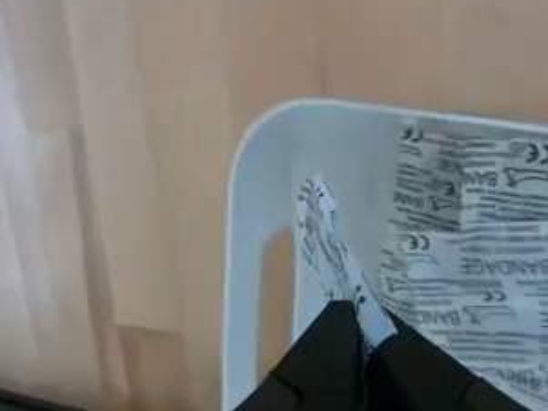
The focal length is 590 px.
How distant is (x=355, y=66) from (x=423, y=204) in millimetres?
59

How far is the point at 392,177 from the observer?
20.5 cm

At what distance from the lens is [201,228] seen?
27.4 centimetres

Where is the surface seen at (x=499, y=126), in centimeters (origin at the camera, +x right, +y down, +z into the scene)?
(7.0, -2.5, 18.1)

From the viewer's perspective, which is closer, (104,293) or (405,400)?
(405,400)

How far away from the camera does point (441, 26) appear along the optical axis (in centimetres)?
20.1

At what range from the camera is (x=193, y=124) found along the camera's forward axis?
267 mm

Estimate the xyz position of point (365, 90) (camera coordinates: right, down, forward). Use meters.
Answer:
(0.034, -0.043, 0.219)

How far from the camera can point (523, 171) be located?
179mm

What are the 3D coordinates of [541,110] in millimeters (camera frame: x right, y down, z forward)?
(86, -31, 187)

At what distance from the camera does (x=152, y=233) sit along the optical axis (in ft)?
0.959

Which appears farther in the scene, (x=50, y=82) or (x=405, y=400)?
(x=50, y=82)

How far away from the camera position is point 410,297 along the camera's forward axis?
0.204 meters

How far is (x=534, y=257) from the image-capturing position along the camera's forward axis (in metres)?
0.179

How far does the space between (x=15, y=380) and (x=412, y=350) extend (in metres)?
0.364

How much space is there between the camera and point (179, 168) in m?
0.275

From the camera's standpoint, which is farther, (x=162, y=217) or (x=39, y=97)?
(x=39, y=97)

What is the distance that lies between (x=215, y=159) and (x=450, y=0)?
0.118 meters

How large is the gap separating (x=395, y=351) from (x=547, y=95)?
138 millimetres

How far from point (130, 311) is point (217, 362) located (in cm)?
5.9

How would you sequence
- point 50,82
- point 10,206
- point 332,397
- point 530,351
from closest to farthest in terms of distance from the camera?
point 332,397 → point 530,351 → point 50,82 → point 10,206

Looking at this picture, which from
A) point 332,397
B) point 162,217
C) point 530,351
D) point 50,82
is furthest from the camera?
point 50,82

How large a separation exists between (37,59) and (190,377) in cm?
18.5
